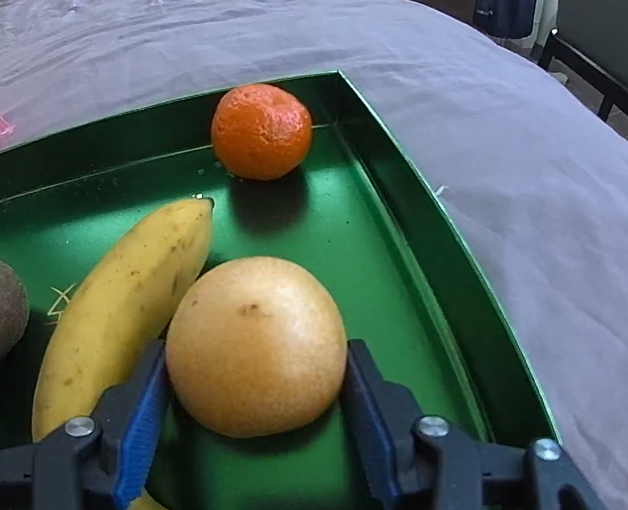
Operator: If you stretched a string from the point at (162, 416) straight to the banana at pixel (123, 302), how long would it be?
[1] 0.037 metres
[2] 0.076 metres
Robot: [1]
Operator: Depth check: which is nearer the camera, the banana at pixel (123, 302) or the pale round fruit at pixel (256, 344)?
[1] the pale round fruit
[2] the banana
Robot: [1]
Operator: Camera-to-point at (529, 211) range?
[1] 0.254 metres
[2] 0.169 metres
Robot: [2]
